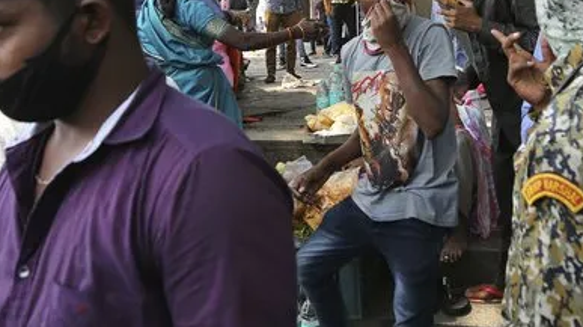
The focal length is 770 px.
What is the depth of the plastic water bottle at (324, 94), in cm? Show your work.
Edges: (325, 78), (325, 108)
True size ≈ 20.5 cm
Size in pixels = 108 − 78 = 30 px
Depth = focal length × true size / size in pixels = 770 × 20.5 / 30 = 526.2 cm
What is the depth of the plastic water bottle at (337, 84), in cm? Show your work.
Edges: (338, 63), (338, 102)
True size ≈ 25.6 cm
Size in pixels = 102 − 63 = 39 px
Depth = focal length × true size / size in pixels = 770 × 25.6 / 39 = 505.4 cm
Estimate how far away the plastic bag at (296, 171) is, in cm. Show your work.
Edges: (282, 176), (305, 155)
True size ≈ 15.1 cm
Size in pixels = √((305 − 282)² + (176 − 155)²) = 31 px
Depth = focal length × true size / size in pixels = 770 × 15.1 / 31 = 375.1 cm
